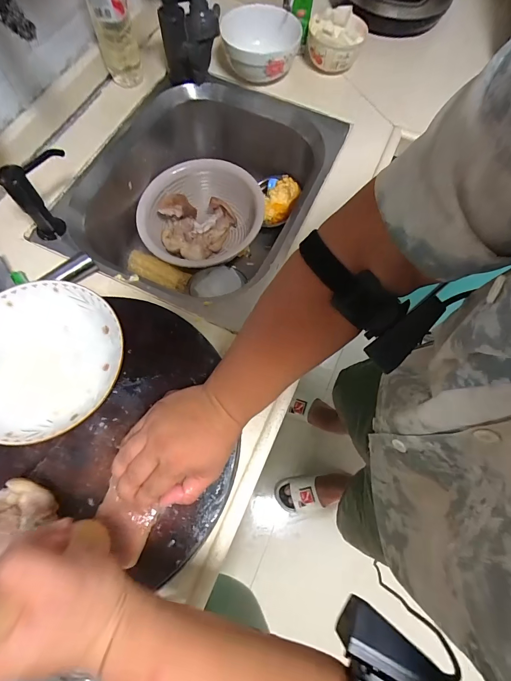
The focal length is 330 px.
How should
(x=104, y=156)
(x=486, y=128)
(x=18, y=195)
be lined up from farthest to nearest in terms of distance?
(x=104, y=156), (x=18, y=195), (x=486, y=128)

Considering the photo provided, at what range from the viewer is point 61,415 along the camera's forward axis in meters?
0.393

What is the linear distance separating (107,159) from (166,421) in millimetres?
582

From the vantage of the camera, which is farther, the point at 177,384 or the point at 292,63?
the point at 292,63

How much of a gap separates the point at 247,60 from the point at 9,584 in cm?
82.8

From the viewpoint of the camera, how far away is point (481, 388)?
213mm

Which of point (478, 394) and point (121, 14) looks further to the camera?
point (121, 14)

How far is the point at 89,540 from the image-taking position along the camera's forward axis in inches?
10.55

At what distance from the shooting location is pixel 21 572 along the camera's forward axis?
196 mm

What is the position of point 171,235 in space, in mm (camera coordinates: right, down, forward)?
(-189, -237, 736)

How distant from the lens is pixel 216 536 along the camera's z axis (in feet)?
1.278

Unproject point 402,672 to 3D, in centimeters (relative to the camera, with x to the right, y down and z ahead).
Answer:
(9.7, 21.8, 21.5)

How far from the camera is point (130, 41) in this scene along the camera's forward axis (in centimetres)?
61.2

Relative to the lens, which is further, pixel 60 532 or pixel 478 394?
pixel 60 532

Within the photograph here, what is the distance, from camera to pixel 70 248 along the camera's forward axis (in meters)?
0.570

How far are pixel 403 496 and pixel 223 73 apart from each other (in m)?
0.837

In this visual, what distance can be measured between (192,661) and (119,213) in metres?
0.680

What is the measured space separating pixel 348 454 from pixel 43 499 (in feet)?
3.604

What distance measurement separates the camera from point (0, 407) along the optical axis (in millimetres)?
392

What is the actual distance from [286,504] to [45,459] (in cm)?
92.0

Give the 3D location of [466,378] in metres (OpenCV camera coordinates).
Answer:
(0.142, 0.026, 0.221)

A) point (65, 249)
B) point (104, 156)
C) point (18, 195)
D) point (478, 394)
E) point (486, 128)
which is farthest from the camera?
point (104, 156)

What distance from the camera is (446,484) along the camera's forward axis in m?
0.296
